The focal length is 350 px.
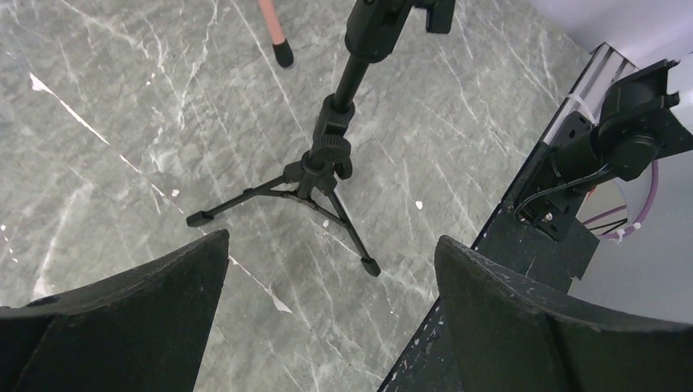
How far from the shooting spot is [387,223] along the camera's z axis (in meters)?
0.368

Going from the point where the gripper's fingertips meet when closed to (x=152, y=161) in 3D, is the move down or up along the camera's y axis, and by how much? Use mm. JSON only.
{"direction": "up", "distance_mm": 52}

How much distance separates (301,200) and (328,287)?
0.086 meters

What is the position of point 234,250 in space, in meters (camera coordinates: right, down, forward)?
(-0.100, 0.047, 0.319)

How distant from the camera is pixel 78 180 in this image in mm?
304

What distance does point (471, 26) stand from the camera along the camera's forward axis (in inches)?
20.04

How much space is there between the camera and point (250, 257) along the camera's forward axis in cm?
32.0

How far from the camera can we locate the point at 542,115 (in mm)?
484

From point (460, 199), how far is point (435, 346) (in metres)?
0.161

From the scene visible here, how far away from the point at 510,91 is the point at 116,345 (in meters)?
0.525

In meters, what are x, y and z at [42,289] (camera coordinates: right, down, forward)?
(-0.236, 0.071, 0.272)

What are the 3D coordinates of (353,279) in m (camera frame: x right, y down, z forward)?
(0.008, 0.078, 0.338)

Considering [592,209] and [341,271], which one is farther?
[592,209]

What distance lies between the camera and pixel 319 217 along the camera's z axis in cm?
35.0

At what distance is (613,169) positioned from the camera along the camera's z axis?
14.32 inches

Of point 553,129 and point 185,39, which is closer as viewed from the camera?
point 185,39

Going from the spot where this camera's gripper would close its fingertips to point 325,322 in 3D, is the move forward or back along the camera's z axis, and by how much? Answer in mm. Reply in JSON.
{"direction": "forward", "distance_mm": 169}

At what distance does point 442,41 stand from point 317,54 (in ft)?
0.601

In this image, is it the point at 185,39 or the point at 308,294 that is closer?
the point at 308,294

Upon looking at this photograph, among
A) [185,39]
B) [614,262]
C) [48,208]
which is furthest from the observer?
[614,262]

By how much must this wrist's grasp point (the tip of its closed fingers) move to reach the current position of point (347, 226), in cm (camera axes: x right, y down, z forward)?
(0.8, 1.0, 19.7)

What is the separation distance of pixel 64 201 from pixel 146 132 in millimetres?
90

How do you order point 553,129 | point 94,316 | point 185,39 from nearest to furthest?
point 94,316 < point 185,39 < point 553,129

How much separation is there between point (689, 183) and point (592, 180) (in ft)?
0.785

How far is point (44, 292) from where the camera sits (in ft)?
0.890

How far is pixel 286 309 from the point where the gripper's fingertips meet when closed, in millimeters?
189

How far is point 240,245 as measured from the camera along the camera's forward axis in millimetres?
322
